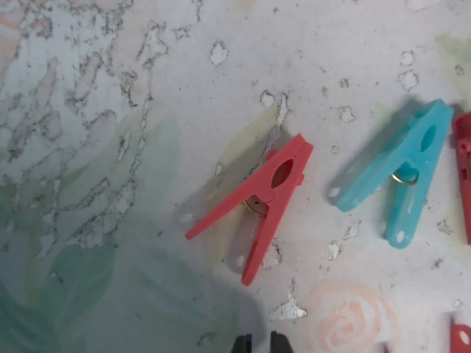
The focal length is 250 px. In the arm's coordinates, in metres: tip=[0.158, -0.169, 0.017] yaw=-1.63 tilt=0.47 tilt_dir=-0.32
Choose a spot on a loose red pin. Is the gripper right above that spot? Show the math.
Loose red pin: pixel (271, 197)
Spot straight below the gripper: (259, 325)
Gap right in the picture ≈ 0.003 m
Gap up in the picture ≈ 0.049 m
Picture right, in the arm's axes = (cos(yaw), sin(yaw)) = (cos(-1.63), sin(-1.63)) = (-0.059, -0.998)
Picture up, in the arm's axes = (-sin(yaw), cos(yaw)) = (0.998, -0.059)
Move = gap right · picture right + gap up · picture up = 0.003 · (-0.059, -0.998) + 0.049 · (0.998, -0.059) = (0.049, -0.006) m
Goal = tip + move = (0.158, -0.169) + (0.049, -0.006) = (0.207, -0.175) m
Length of the move = √(0.049² + (-0.006)²) = 0.049 m
Lined up (within 0.02 m)? 0.049 ≥ 0.02, so no
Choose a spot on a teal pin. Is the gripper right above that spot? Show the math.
Teal pin: pixel (410, 162)
Spot straight below the gripper: (259, 325)
Gap right in the picture ≈ 0.057 m
Gap up in the picture ≈ 0.063 m
Picture right, in the arm's axes = (cos(yaw), sin(yaw)) = (cos(-1.63), sin(-1.63)) = (-0.059, -0.998)
Picture up, in the arm's axes = (-sin(yaw), cos(yaw)) = (0.998, -0.059)
Move = gap right · picture right + gap up · picture up = 0.057 · (-0.059, -0.998) + 0.063 · (0.998, -0.059) = (0.060, -0.061) m
Goal = tip + move = (0.158, -0.169) + (0.060, -0.061) = (0.218, -0.230) m
Length of the move = √(0.060² + (-0.061)²) = 0.086 m
Lined up (within 0.02 m)? 0.086 ≥ 0.02, so no
